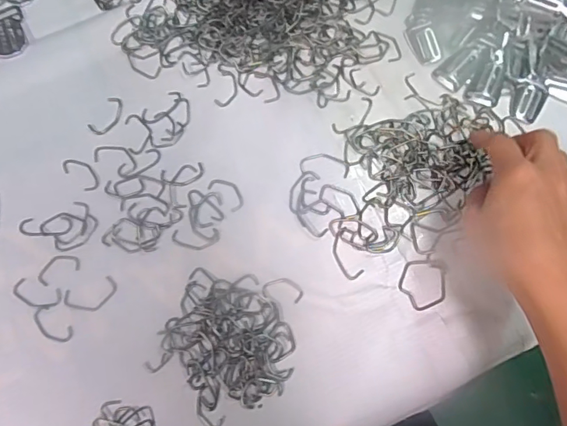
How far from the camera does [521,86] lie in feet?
1.422

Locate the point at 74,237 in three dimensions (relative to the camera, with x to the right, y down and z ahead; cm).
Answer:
(-17.2, 2.0, 36.8)

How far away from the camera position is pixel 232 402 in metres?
0.340

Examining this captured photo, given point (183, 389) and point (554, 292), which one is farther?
point (183, 389)

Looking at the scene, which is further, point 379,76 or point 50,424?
point 379,76

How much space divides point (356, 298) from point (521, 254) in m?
0.121

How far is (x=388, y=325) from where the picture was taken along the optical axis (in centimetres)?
36.6

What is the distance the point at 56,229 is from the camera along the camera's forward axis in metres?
0.367

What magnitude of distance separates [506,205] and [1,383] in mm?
377

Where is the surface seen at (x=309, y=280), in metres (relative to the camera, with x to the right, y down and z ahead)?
(0.019, 0.053, 0.372)

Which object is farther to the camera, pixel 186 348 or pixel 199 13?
pixel 199 13

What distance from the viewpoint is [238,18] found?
1.412ft

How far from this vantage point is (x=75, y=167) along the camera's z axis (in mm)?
384

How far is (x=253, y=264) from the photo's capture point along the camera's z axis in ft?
1.221

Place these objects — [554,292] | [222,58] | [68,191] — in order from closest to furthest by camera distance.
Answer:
1. [554,292]
2. [68,191]
3. [222,58]

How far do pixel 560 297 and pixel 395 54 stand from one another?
255 millimetres

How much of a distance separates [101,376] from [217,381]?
0.287 feet

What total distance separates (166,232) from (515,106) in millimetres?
323

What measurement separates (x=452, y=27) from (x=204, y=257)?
1.022 feet

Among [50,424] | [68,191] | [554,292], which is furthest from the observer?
[68,191]

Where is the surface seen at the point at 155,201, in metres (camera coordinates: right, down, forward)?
(-0.108, -0.009, 0.381)

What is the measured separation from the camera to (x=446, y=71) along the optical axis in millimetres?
437

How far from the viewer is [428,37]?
44.5 cm
